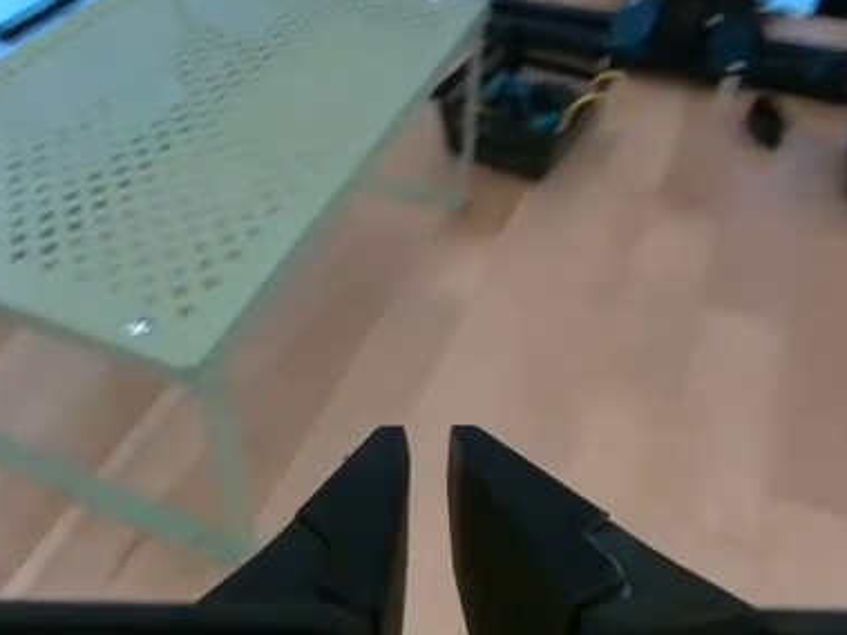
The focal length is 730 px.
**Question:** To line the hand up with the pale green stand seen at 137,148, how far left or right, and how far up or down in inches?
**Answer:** 4.4 inches left / 0.8 inches up

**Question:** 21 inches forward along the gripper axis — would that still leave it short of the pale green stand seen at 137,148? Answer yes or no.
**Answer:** No

